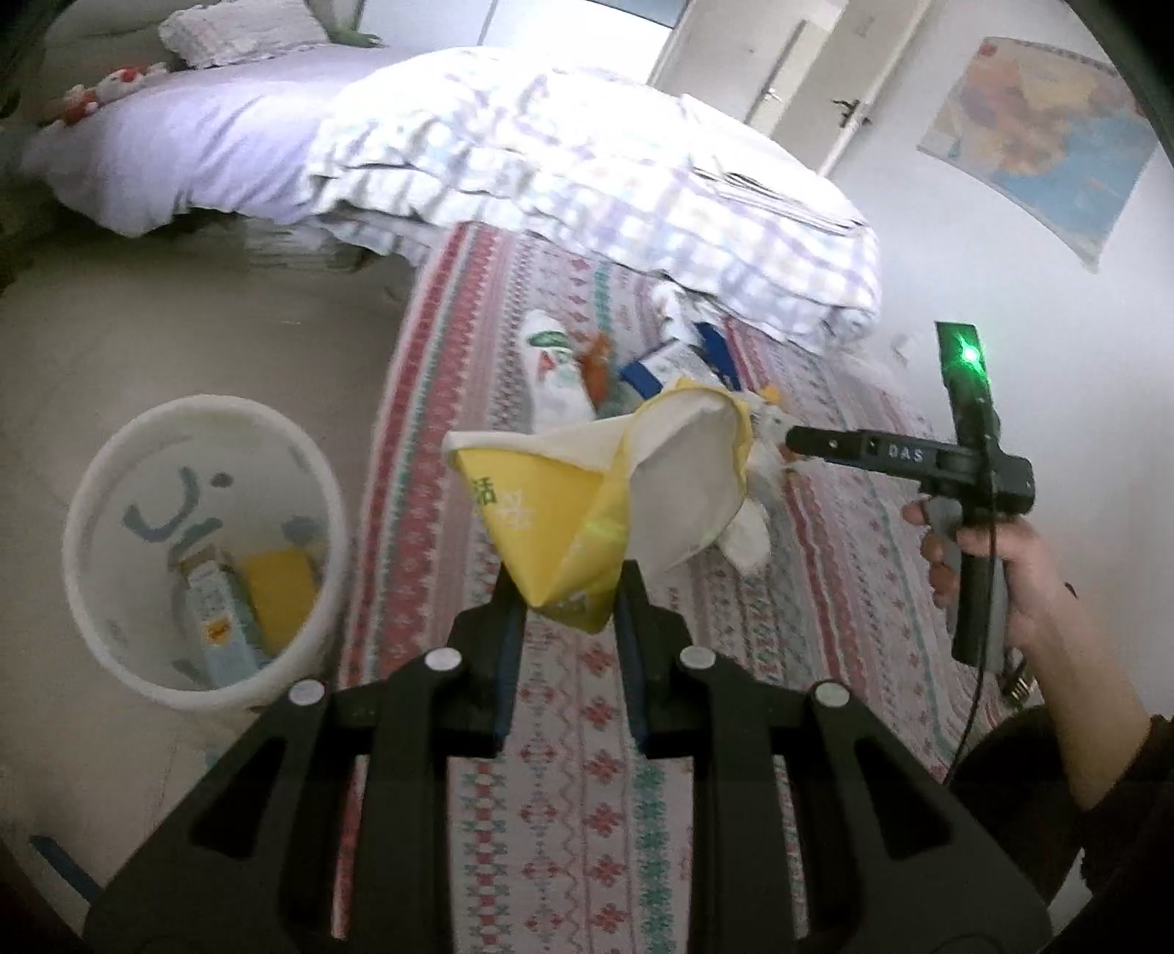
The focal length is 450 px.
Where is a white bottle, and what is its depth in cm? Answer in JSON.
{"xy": [560, 402], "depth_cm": 25.8}
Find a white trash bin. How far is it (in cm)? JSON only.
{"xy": [226, 472], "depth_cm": 25.6}
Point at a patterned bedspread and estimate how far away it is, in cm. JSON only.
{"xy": [569, 839], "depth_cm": 14.7}
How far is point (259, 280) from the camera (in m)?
0.679
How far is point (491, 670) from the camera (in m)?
0.075
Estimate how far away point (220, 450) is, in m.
0.238
